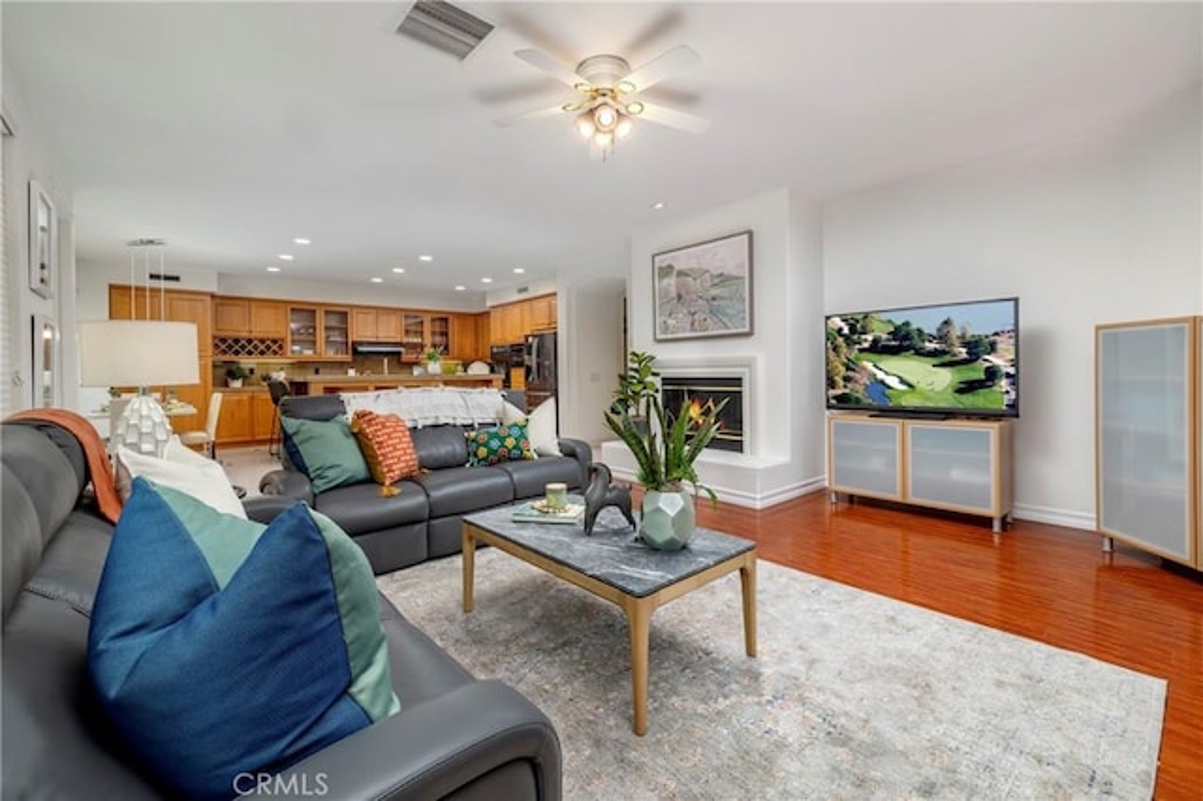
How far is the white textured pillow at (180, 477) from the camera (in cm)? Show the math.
Endpoints: (119, 479), (241, 500)
Physical size ≈ 35.3 cm
Apparent size = √((241 − 119)² + (500 − 479)²) = 124 px
Focal length ≈ 540 px
Distance = focal length × physical size ÷ apparent size = 540 × 35.3 ÷ 124 = 153.7 cm
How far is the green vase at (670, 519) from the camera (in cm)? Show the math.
Endpoints: (666, 490), (666, 551)
Physical size ≈ 21.8 cm
Apparent size = 551 − 490 = 61 px
Distance = focal length × physical size ÷ apparent size = 540 × 21.8 ÷ 61 = 193.0 cm
